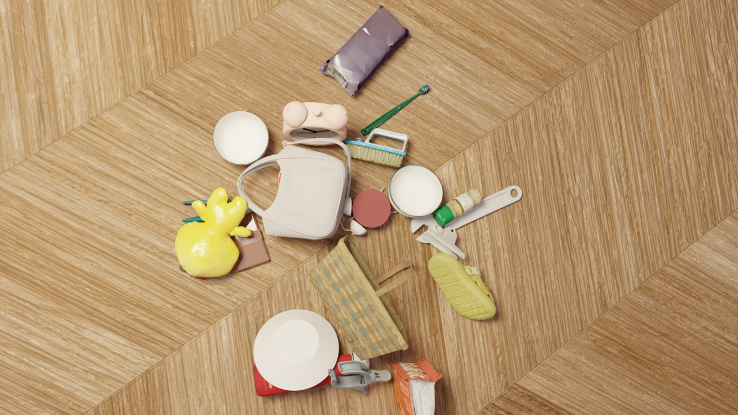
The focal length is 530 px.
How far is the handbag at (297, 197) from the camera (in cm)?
108.6
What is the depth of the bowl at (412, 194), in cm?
115.1
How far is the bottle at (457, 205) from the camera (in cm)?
116.1
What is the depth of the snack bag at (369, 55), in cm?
116.4
